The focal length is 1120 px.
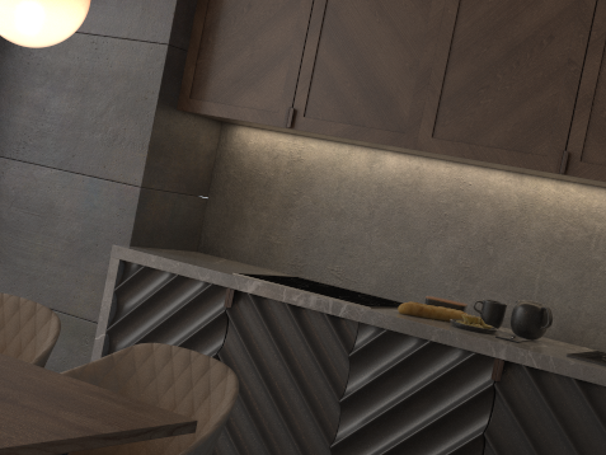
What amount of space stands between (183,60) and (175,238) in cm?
78

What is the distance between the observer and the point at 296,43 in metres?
4.50

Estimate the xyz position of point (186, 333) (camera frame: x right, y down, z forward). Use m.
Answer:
(-0.46, 0.42, 4.41)

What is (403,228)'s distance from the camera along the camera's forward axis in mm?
4595

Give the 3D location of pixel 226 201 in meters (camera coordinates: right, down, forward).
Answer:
(-0.34, -0.12, 5.03)

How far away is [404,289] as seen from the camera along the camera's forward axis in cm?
458

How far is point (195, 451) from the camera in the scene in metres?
2.68

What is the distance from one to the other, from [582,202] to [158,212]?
1.76m

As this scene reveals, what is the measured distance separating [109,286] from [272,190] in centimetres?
84

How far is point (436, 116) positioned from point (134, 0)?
144 centimetres

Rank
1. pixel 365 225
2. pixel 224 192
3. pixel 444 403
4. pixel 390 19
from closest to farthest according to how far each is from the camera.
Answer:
1. pixel 444 403
2. pixel 390 19
3. pixel 365 225
4. pixel 224 192

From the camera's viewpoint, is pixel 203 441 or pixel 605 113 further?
pixel 605 113

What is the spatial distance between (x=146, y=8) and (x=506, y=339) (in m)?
2.06

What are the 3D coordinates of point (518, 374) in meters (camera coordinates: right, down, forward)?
(0.72, 0.49, 3.73)

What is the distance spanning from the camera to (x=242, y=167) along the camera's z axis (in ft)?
16.4

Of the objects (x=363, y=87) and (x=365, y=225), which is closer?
(x=363, y=87)

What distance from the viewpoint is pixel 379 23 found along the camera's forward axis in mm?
4326

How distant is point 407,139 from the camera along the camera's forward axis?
423cm

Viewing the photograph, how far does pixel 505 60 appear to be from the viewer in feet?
13.3

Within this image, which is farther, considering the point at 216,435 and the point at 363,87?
the point at 363,87

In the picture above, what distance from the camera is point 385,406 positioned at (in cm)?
396

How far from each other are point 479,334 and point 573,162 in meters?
0.68

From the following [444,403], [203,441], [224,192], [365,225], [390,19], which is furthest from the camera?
[224,192]
